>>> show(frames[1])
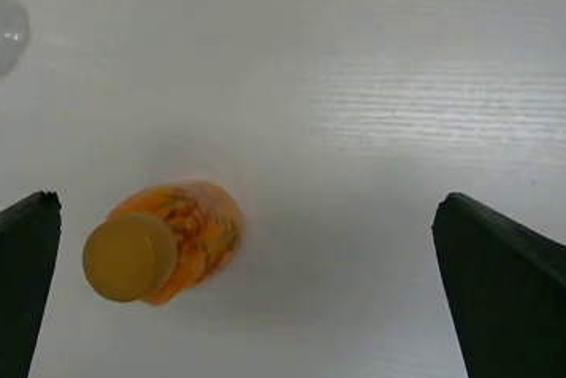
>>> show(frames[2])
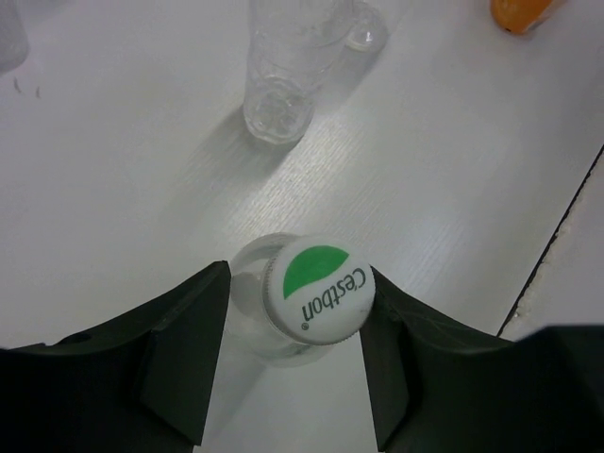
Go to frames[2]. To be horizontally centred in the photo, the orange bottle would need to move left.
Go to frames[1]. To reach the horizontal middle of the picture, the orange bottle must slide right.
